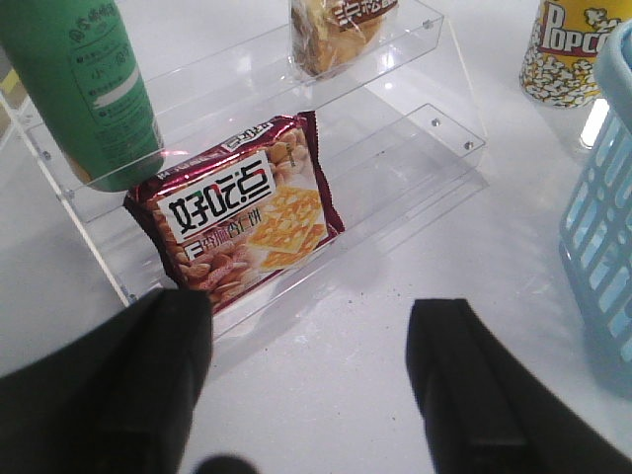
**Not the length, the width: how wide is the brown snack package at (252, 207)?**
13.4cm.

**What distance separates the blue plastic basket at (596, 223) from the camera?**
35.8cm.

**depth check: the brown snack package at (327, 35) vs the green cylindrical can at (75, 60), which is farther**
The brown snack package.

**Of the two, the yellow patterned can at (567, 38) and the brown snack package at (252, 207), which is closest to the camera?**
The brown snack package.

